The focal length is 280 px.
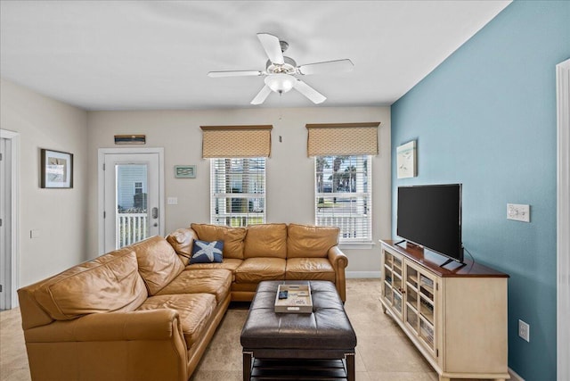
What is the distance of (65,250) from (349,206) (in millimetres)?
4168

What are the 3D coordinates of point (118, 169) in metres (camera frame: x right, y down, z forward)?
(-2.61, -0.32, 4.46)

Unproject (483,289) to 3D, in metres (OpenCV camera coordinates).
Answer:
(1.32, 0.66, 1.89)

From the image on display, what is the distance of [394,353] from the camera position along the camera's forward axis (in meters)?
2.36

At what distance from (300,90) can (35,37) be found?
7.42 ft

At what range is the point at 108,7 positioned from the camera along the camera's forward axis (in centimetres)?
197

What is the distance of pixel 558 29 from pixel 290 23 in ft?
5.43

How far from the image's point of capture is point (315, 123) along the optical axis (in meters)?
4.32

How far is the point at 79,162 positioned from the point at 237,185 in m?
2.40

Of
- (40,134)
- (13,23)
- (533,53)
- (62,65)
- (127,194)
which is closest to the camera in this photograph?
(533,53)

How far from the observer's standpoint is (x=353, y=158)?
438cm

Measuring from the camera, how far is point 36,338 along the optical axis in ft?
5.51

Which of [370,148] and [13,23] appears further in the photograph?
[370,148]

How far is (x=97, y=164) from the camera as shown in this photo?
14.6 ft

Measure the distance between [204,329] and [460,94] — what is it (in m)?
2.99

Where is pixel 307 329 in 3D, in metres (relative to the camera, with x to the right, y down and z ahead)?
(0.15, 0.91, 1.86)

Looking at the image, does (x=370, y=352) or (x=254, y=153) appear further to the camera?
(x=254, y=153)

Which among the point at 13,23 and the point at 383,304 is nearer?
the point at 13,23

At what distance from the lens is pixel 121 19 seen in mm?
2107

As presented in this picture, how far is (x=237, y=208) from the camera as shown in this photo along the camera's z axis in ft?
14.6

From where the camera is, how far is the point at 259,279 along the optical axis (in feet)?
10.6

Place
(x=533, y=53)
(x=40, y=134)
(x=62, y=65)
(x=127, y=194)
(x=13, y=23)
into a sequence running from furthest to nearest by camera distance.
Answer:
(x=127, y=194) → (x=40, y=134) → (x=62, y=65) → (x=13, y=23) → (x=533, y=53)

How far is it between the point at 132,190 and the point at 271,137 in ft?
7.63
